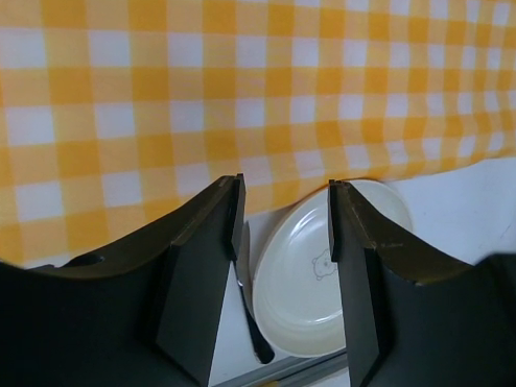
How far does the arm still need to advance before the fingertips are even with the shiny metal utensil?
19 mm.
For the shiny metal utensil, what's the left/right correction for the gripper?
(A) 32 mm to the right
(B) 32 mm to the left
B
